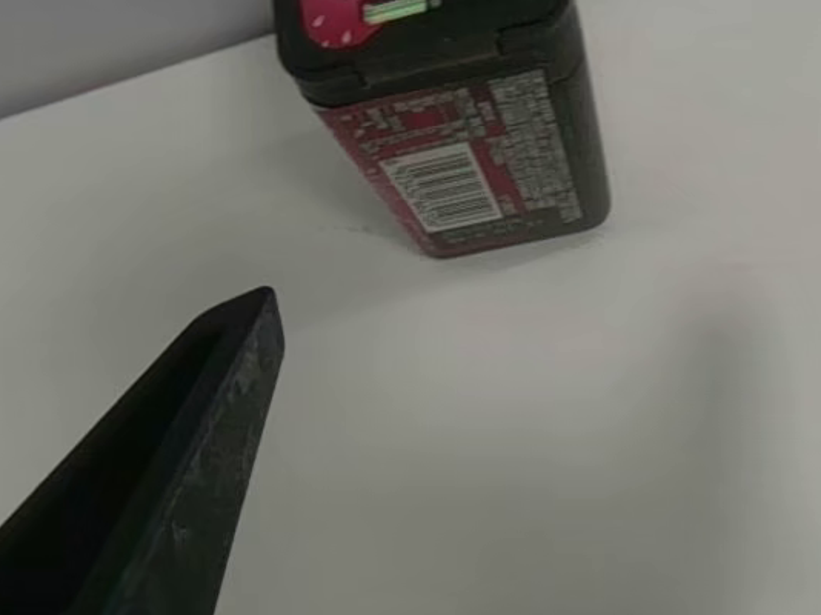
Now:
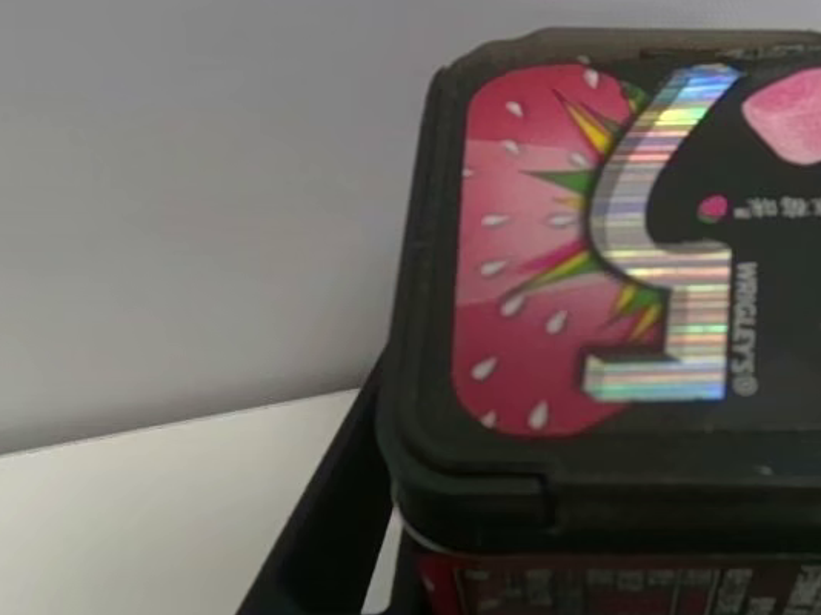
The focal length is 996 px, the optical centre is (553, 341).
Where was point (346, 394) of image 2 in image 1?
[277, 34]
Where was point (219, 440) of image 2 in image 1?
[193, 77]
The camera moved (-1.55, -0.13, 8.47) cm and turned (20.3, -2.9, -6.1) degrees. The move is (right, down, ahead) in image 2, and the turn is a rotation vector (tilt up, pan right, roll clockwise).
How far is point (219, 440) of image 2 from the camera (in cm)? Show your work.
Match in image 1: (193, 77)
Lens distortion: small
Corrected for the turn = (193, 77) rotated by (-20.3, 2.9, 6.1) degrees = (271, 405)
Parallax in x = 271 − 219 = 52 px
Pixels from centre = 271 − 553 = -282 px
Depth = (focal length × move right − pixels from centre × move ahead) ÷ parallax = (996 × (-1.55) − (-282) × 8.47) ÷ 52 = (-1543.8 − (-2388.54)) ÷ 52 = 844.74 ÷ 52 = 16.2 cm
